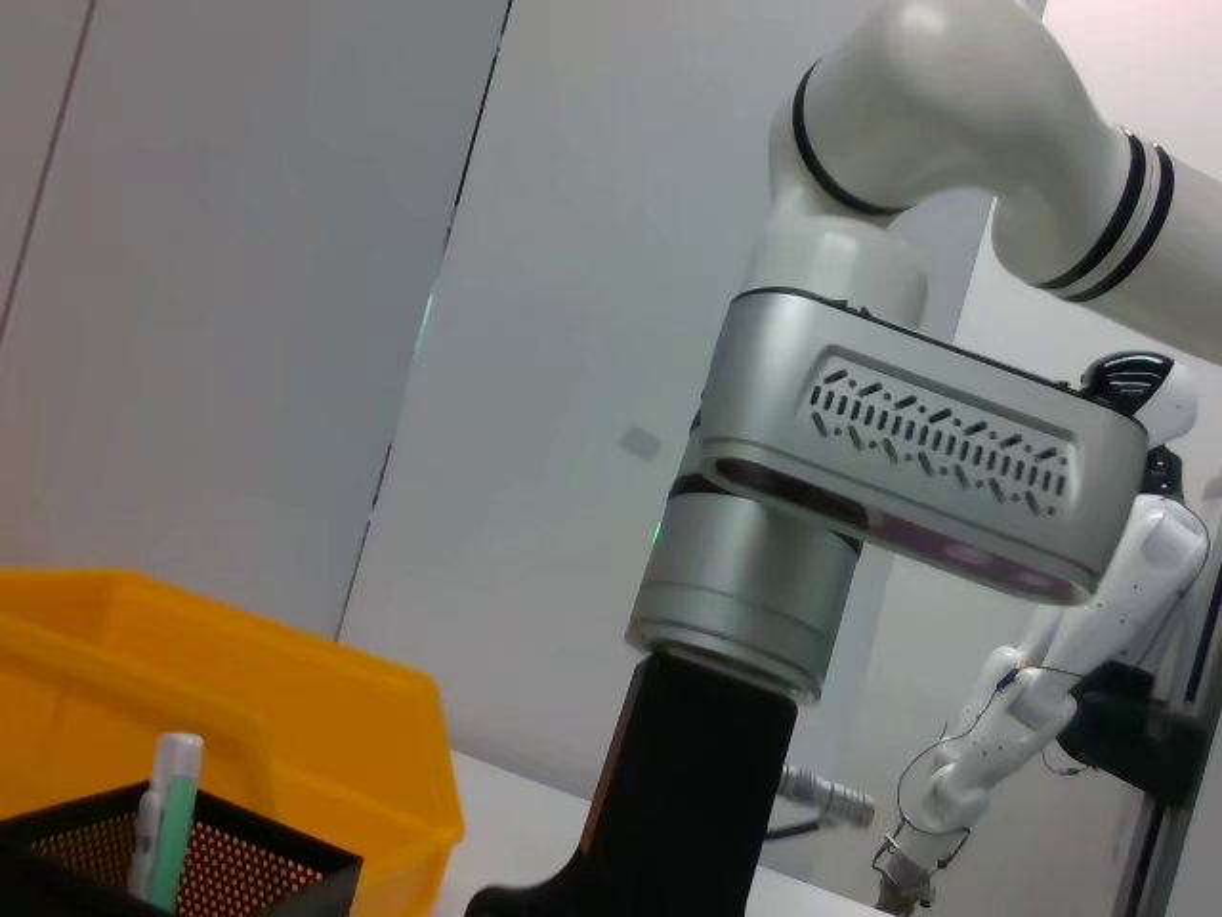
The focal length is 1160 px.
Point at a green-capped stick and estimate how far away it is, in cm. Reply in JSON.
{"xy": [165, 812], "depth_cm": 33.7}
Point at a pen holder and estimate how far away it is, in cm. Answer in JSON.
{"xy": [193, 870], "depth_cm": 34.9}
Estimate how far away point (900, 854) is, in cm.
198.1
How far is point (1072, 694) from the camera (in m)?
1.853
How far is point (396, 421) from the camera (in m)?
0.944
